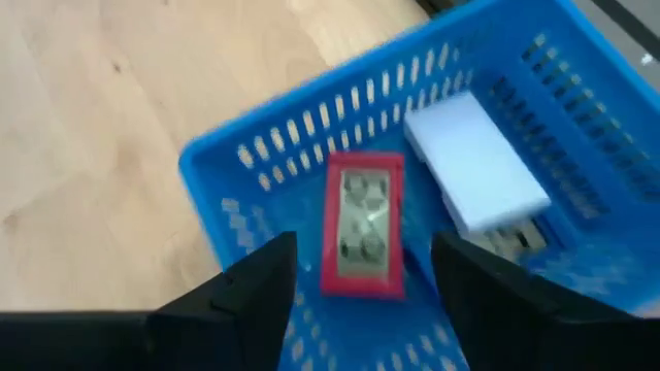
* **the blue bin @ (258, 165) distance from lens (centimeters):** 13.5
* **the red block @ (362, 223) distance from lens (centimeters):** 13.6
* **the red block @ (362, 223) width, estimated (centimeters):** 3.1
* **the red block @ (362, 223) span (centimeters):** 6.0
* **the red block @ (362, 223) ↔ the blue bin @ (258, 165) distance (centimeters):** 4.8
